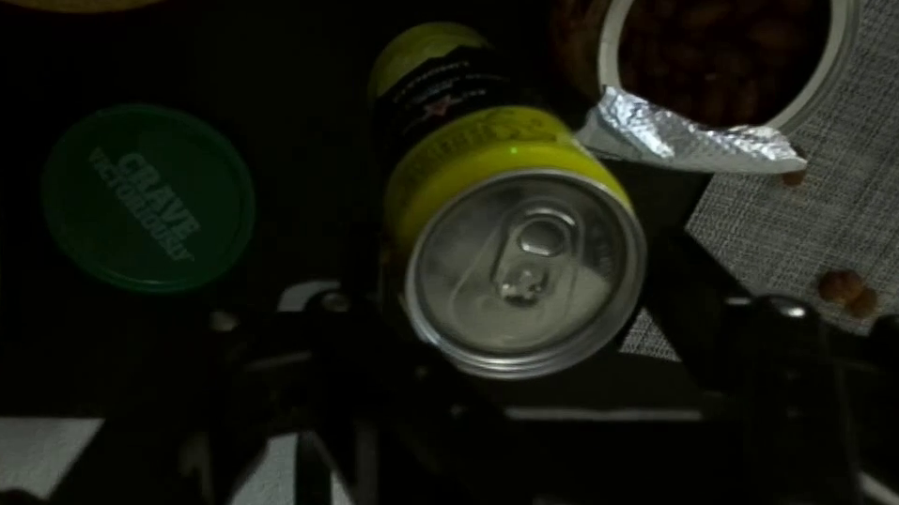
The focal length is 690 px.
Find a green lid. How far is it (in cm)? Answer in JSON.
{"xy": [148, 198], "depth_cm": 29.0}
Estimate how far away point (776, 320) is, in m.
0.118
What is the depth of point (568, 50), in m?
0.244
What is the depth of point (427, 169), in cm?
15.8
